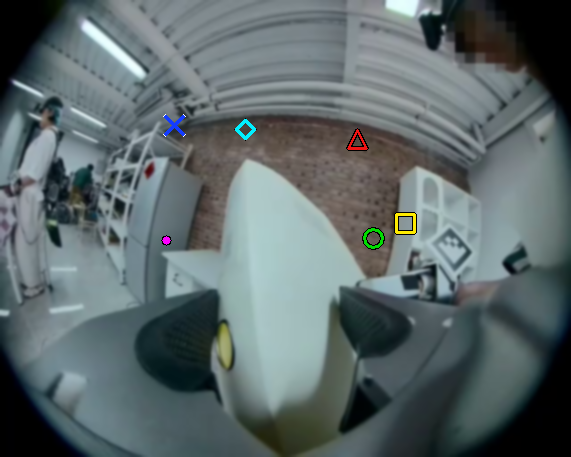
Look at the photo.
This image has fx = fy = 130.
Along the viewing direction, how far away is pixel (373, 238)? That's 108.6 cm.
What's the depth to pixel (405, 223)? About 86.6 cm from the camera.
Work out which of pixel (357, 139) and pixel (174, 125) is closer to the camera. It's pixel (357, 139).
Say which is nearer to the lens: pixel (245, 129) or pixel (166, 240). It's pixel (166, 240).
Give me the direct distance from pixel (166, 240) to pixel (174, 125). About 222.7 cm.
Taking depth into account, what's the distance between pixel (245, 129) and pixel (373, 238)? I'd say 192.2 cm.
